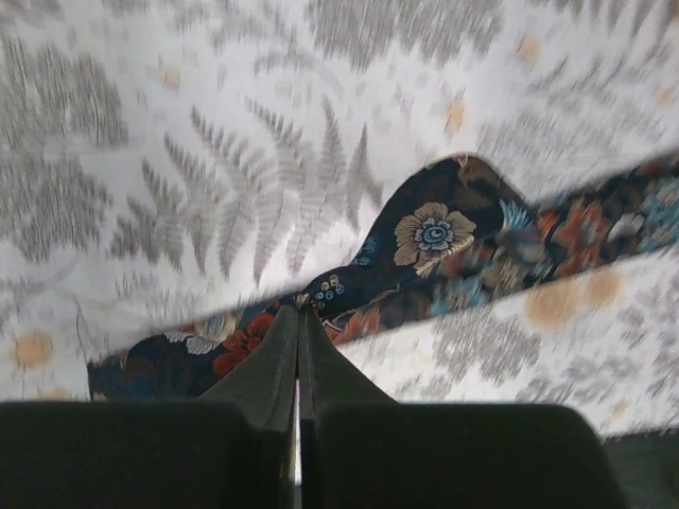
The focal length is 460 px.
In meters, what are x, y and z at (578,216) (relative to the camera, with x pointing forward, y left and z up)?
(0.313, -0.158, 0.025)

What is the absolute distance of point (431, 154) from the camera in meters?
0.278

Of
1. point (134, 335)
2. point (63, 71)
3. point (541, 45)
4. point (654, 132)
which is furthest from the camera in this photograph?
point (654, 132)

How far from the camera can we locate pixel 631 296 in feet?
1.112

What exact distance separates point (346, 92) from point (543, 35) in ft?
0.434

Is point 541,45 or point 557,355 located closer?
point 541,45

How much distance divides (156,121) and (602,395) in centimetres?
35.5

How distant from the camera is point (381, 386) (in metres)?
0.292

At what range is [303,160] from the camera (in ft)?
0.842

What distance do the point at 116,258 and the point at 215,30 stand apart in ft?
0.429

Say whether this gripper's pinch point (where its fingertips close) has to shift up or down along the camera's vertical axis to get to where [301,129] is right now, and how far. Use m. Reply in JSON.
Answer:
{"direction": "up", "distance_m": 0.090}

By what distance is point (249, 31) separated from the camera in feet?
0.781

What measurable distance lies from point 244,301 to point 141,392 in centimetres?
7.4

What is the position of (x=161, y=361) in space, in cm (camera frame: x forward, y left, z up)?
(24.3, 9.8, -5.9)

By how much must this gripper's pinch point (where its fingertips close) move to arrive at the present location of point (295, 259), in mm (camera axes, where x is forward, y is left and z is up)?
(115, 13, 18)

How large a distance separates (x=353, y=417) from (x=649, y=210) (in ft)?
1.199

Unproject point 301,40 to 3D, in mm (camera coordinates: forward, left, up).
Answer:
(246, 21, 116)

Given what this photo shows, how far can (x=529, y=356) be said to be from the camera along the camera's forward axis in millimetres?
322

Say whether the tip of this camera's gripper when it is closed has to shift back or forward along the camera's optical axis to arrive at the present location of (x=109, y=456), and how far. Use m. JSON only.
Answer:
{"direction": "back", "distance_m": 0.119}

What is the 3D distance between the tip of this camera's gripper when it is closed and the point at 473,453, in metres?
0.119

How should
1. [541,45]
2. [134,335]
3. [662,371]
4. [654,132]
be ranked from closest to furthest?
[134,335]
[541,45]
[654,132]
[662,371]

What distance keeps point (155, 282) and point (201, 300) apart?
27mm

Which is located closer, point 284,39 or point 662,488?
point 284,39

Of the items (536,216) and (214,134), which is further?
(536,216)

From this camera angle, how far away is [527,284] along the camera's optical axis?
1.018ft

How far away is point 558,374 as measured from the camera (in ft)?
1.087

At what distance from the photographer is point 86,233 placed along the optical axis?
0.229 metres
